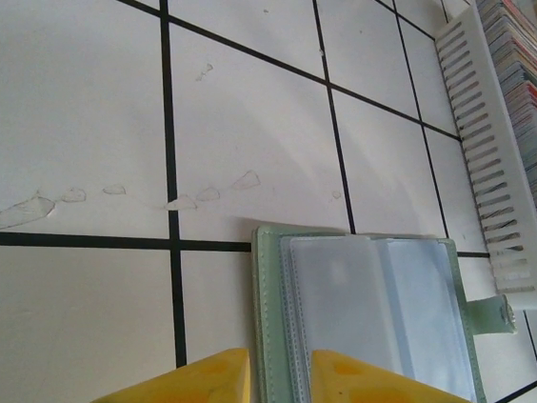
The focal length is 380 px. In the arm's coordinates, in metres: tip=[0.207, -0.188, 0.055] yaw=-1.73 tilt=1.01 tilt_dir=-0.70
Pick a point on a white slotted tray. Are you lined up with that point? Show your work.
White slotted tray: at (526, 273)
Spot straight below the gripper: (192, 368)
Error right in the image: about 0.235 m
Error up in the image: about 0.062 m
Image right, in the arm's axes = (cos(yaw), sin(yaw)) = (cos(-1.73), sin(-1.73)) = (-0.159, -0.987)
Image up, in the arm's axes = (-sin(yaw), cos(yaw)) = (0.987, -0.159)
Move = error right * image right + error up * image up = 0.235 * (-0.159, -0.987) + 0.062 * (0.987, -0.159) = (0.024, -0.242) m
New position = tip + move = (0.207, -0.188) + (0.024, -0.242) = (0.231, -0.430) m
Length of the move = sqrt(0.024^2 + (-0.242)^2) = 0.243 m
Lined up (within 0.02 m)? 0.243 >= 0.02, so no
